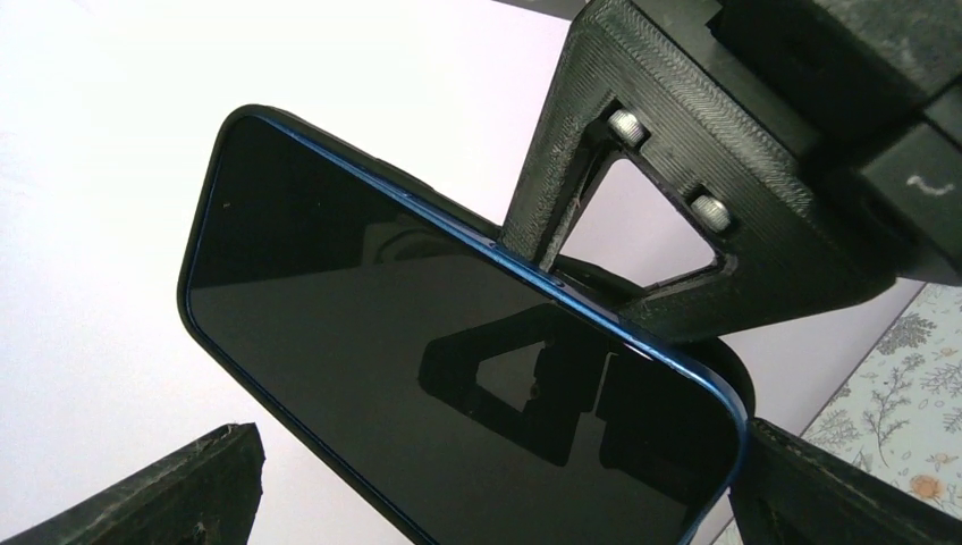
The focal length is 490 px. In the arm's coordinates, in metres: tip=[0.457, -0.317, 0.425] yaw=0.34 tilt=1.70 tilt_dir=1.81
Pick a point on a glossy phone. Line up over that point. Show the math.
Glossy phone: pixel (509, 419)
Where the gripper would land: (566, 521)
Error right in the image: about 0.003 m
Error up in the image: about 0.012 m
Image right, in the arm's axes = (cos(yaw), sin(yaw)) = (cos(0.34), sin(0.34)) = (0.943, 0.333)
Image up, in the arm's axes = (-sin(yaw), cos(yaw)) = (-0.333, 0.943)
Move = error right * image right + error up * image up = 0.003 * (0.943, 0.333) + 0.012 * (-0.333, 0.943) = (-0.001, 0.012) m
New position = tip + move = (0.457, -0.317) + (-0.001, 0.012) = (0.456, -0.305) m
Length of the move = sqrt((-0.001)^2 + 0.012^2) = 0.012 m
Lined up before moving (within 0.02 m)? 0.012 < 0.02, so yes
